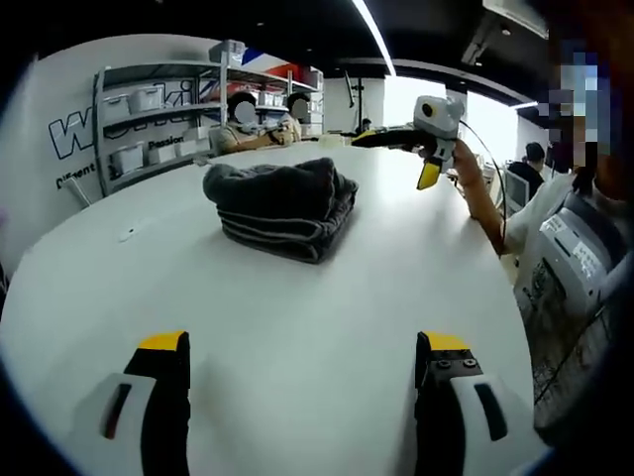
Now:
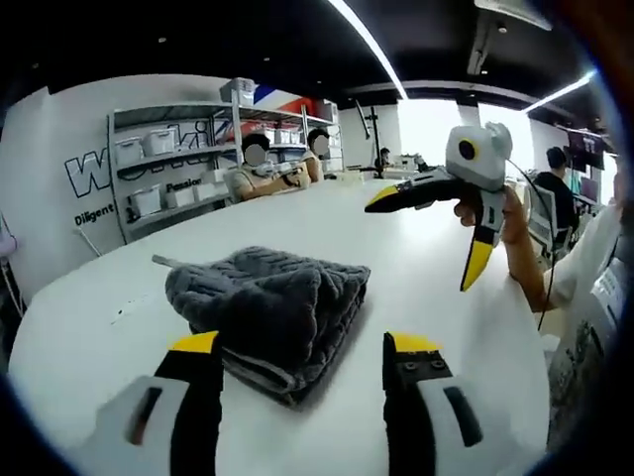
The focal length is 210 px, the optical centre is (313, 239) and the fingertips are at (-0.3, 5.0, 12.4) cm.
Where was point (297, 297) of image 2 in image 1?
[322, 170]
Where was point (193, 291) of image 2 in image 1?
[234, 176]
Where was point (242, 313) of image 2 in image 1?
[278, 185]
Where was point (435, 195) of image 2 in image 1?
[404, 141]
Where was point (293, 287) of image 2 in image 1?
[318, 166]
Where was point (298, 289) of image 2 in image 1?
[322, 166]
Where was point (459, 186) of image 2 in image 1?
[422, 136]
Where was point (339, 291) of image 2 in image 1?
[341, 183]
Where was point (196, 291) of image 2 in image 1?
[236, 176]
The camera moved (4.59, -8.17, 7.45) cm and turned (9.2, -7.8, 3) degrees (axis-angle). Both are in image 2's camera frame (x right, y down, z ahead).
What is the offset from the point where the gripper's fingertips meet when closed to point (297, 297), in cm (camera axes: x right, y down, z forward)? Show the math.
Match in image 1: (322, 170)
Lens distortion: small
Corrected for the turn = (322, 170) rotated by (-9.2, 7.8, -3) degrees = (347, 204)
Disparity in y = 204 - 297 = -93 px
Pixels from centre = 204 - 239 = -35 px
Depth = (focal length × move down - pixels from centre × move ahead) / disparity = (210 × (-8.17) - (-35) × 7.45) / (-93) = (-1715.7 - (-260.75)) / (-93) = -1454.95 / (-93) = 15.6 cm
Right of the camera = (x - centre x) × depth / focal length = (297 - 313) × 15.6 / 210 = -1.2 cm
Down from the camera = (y - centre y) × depth / focal length = (297 - 239) × 15.6 / 210 = 4.3 cm
From the fingertips = (right, down, depth) - fingertips = (-1.2, 4.3, 15.6) - (-0.3, 5.0, 12.4) = (-0.9, -0.7, 3.2) cm
Between the fingers? no
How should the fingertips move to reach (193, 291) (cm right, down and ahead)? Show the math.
Match in image 1: (234, 176)
Lens distortion: too large to triangulate
Estimated depth ≈ 17.3 cm
Right of the camera ≈ -11.4 cm
Down from the camera ≈ 4.9 cm
From the fingertips = (right, down, depth) - fingertips = (-11.4, 4.9, 17.3) - (-0.3, 5.0, 12.4) = (-11.1, -0.1, 4.9) cm
Between the fingers? no
